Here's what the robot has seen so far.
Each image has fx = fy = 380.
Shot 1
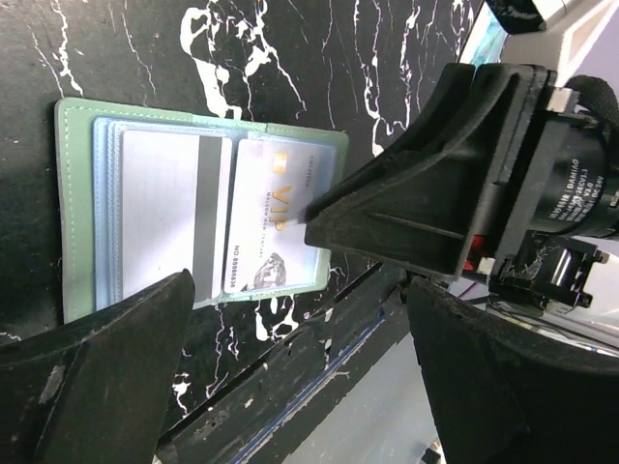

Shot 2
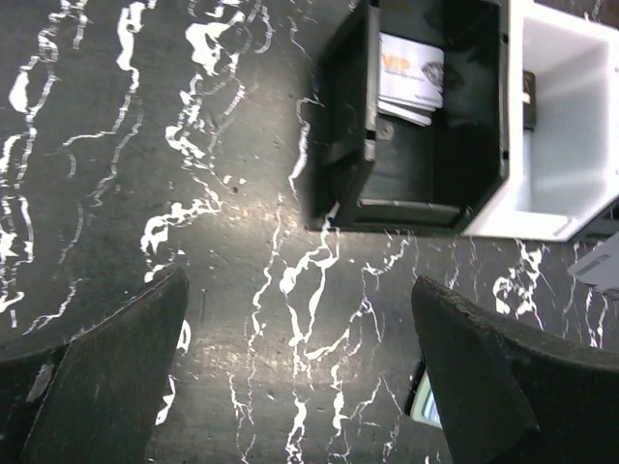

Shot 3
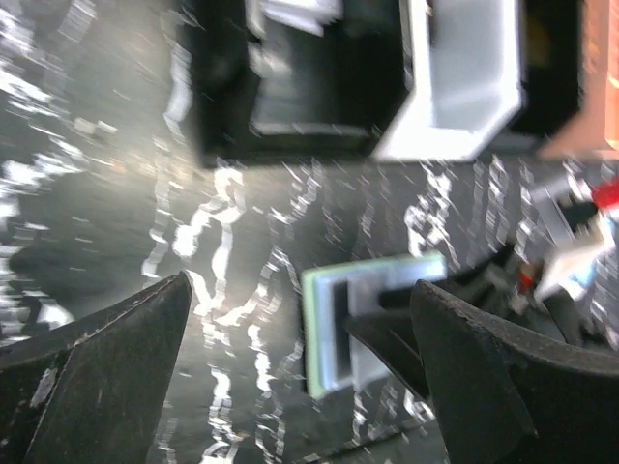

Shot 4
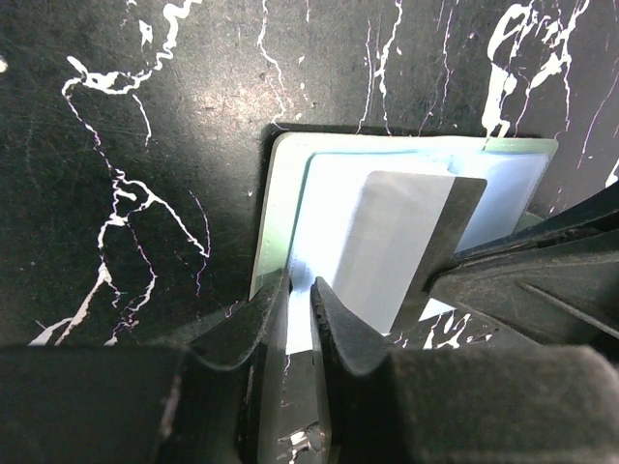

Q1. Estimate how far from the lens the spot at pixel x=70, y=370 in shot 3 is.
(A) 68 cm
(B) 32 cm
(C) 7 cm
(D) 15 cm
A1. C

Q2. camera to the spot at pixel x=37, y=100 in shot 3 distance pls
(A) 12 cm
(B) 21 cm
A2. B

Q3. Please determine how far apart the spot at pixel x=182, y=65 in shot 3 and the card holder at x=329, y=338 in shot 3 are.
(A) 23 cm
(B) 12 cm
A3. A

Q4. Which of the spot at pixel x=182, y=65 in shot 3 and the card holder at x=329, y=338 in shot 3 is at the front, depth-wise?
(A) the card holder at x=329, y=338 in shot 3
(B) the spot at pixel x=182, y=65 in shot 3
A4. B

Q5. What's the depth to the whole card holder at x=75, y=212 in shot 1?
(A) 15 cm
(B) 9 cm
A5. A

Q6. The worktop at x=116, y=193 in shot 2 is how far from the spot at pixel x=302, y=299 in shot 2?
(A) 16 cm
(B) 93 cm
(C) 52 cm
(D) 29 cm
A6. A

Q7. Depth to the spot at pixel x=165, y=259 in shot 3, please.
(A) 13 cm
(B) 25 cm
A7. B

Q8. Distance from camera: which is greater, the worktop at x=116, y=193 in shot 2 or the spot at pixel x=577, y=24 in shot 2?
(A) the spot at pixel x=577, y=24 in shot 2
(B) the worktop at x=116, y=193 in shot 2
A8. A

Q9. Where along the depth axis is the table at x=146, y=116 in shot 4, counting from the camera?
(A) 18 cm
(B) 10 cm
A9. B

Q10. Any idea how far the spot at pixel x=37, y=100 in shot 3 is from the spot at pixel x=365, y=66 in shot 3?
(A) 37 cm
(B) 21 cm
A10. B

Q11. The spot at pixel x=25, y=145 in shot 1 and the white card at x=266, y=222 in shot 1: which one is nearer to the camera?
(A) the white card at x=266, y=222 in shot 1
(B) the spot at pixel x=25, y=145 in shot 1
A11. B

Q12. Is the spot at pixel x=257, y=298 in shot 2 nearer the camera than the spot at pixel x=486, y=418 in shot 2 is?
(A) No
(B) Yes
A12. A

